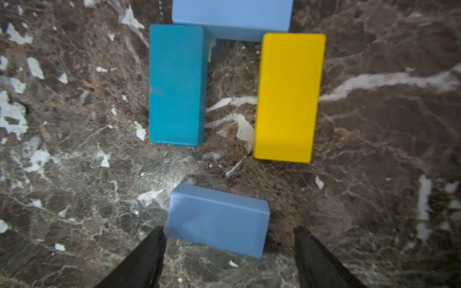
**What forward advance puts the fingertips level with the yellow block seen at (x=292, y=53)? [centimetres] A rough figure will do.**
It's 3 centimetres.

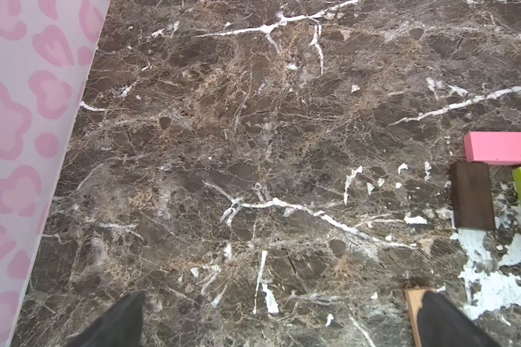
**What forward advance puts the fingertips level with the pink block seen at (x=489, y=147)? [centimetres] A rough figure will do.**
It's 19 centimetres.

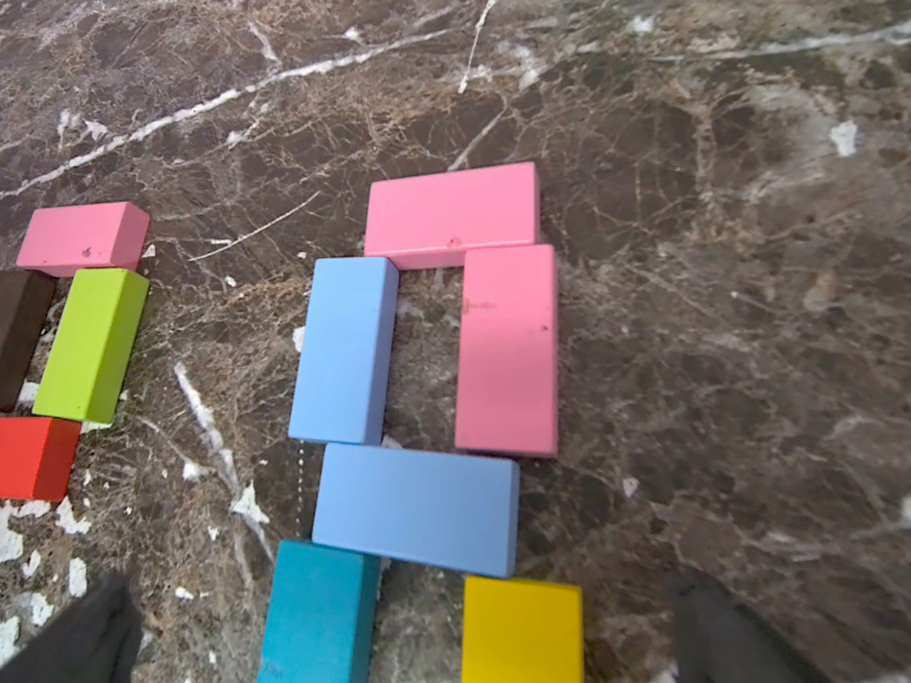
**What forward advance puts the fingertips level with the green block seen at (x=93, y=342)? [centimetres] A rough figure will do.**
It's 14 centimetres.

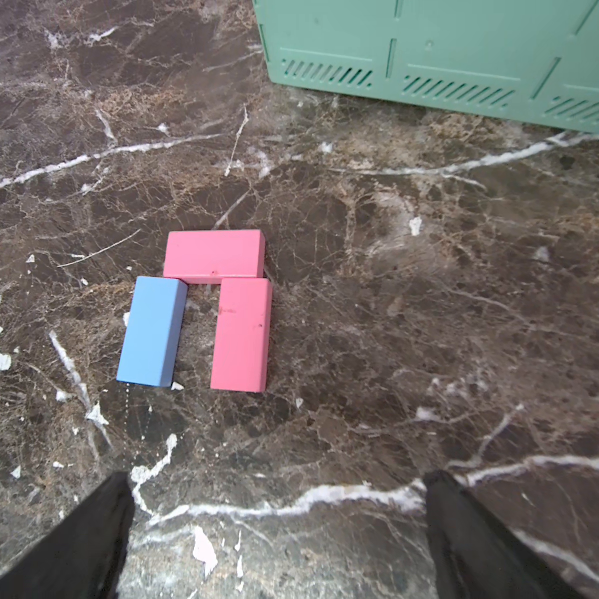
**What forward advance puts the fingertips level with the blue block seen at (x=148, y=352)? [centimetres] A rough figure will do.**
It's 10 centimetres.

